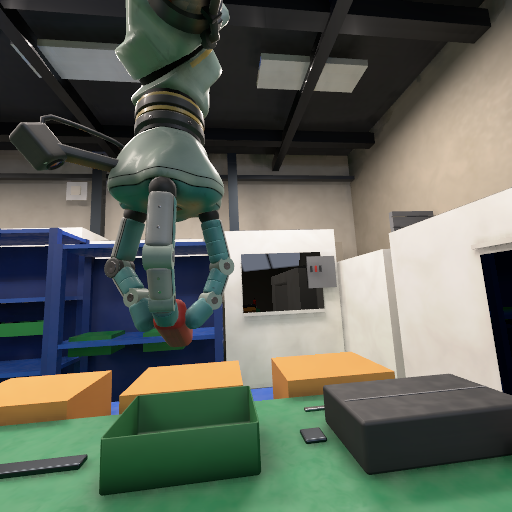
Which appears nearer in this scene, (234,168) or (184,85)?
(184,85)

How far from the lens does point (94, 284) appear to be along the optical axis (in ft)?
7.750

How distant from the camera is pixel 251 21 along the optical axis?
214.2 centimetres

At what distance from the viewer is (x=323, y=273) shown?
3.076 m

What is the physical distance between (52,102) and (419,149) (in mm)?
4557

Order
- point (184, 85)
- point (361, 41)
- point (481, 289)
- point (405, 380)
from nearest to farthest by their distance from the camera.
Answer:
point (184, 85), point (405, 380), point (481, 289), point (361, 41)

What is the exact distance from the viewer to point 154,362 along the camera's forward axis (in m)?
2.328

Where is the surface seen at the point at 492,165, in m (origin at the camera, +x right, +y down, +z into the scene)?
(2.080, -0.796, 2.306)

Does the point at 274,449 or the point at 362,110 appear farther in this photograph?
the point at 362,110

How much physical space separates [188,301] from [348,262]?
69.03 inches

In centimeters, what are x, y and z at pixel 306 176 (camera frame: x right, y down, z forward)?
(88.6, -139.4, 459.9)

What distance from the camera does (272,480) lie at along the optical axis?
0.462 meters

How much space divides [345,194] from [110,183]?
5079 millimetres

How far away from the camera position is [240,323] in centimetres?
292.4

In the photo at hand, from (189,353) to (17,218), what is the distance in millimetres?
3891

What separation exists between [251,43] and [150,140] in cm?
317.4

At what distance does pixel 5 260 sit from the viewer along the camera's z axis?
2397 mm

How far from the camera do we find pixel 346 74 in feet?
9.081

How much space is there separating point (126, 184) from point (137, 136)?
0.045 m

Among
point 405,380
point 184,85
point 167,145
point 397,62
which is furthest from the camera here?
point 397,62

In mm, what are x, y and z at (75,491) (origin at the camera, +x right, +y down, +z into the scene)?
(-315, 411, 457)

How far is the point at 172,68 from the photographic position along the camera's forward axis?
0.225 metres
